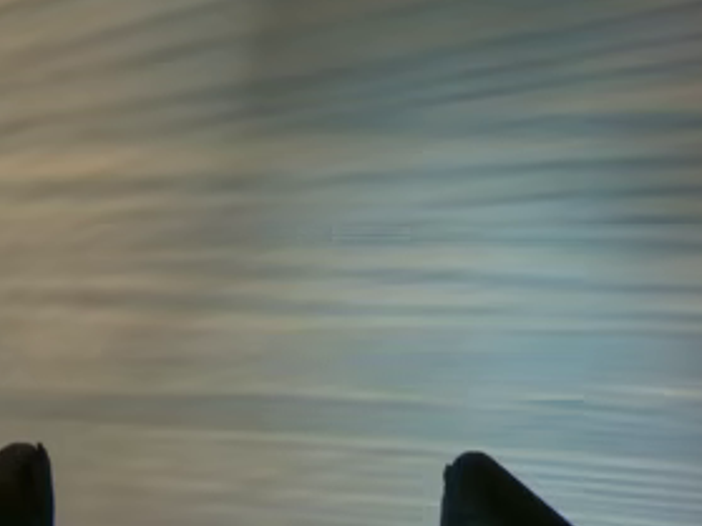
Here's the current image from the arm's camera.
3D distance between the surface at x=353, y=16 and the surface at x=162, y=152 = 4.9 cm
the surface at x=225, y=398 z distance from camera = 20.2 cm
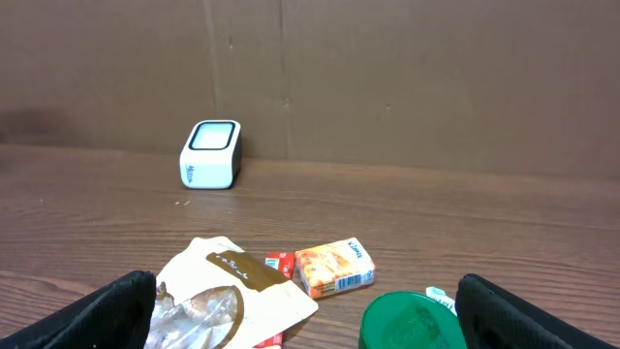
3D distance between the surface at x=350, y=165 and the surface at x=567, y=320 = 39.5 cm
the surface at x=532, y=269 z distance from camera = 35.1 cm
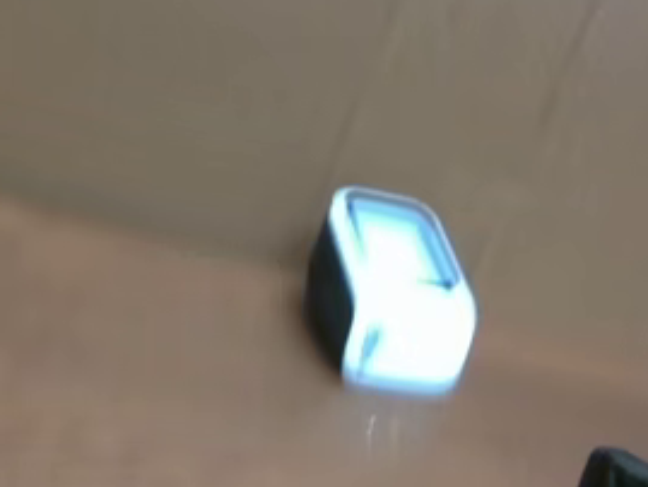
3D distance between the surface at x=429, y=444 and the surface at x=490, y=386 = 11.7 cm
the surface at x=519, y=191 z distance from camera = 67.8 cm
